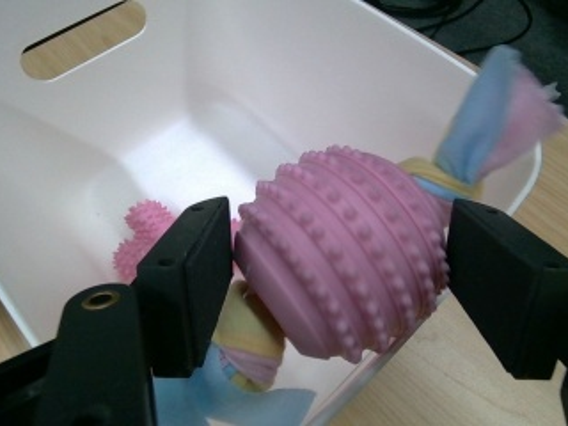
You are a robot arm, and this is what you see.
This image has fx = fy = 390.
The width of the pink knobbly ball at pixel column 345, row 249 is 4.7 centimeters.
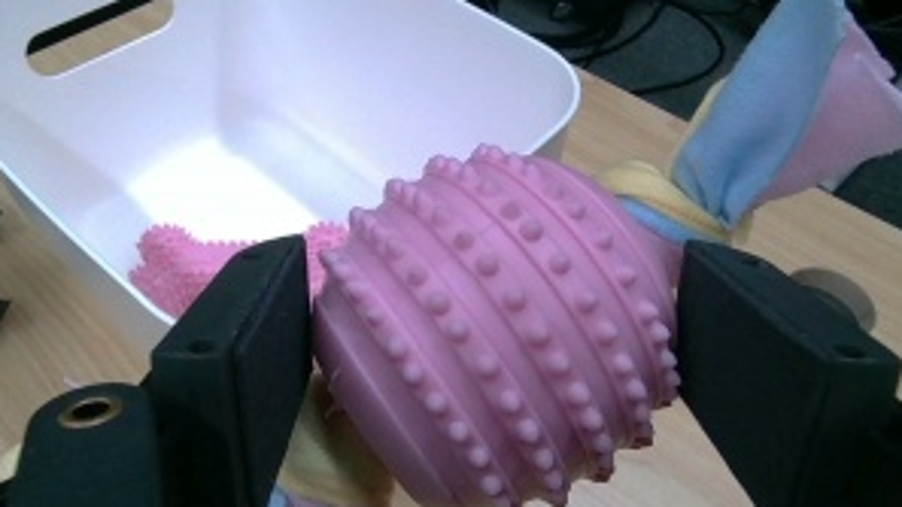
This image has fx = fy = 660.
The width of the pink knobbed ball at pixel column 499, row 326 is 4.7 centimeters.
